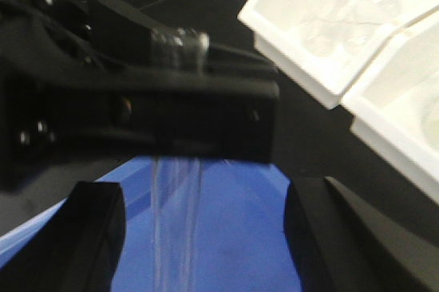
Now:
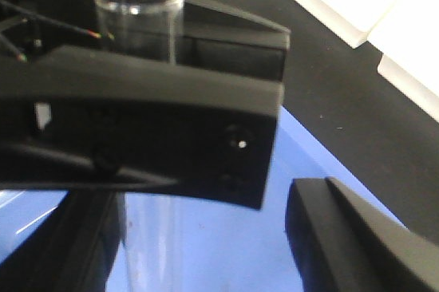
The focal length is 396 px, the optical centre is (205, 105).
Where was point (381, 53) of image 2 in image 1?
[354, 116]
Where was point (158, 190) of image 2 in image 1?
moved
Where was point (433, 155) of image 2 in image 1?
[402, 207]
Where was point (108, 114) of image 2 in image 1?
moved
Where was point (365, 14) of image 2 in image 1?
[337, 81]
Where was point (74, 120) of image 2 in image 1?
moved
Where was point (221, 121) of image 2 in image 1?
moved
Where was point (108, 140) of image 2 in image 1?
moved
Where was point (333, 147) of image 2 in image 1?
hidden
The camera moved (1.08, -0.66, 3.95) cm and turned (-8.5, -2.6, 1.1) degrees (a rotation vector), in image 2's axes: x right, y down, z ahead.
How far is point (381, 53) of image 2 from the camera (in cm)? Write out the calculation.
In image 1: (354, 116)
Lens distortion: small
Without the rotation = (354, 116) rotated by (8.5, 2.6, -1.1) degrees = (376, 54)
Shift in x = 376 - 381 = -5 px, too small to triangulate
Depth ≈ 39.9 cm
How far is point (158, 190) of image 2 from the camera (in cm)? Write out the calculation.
In image 1: it moved, so can't triangulate
Depth ≈ 7.9 cm
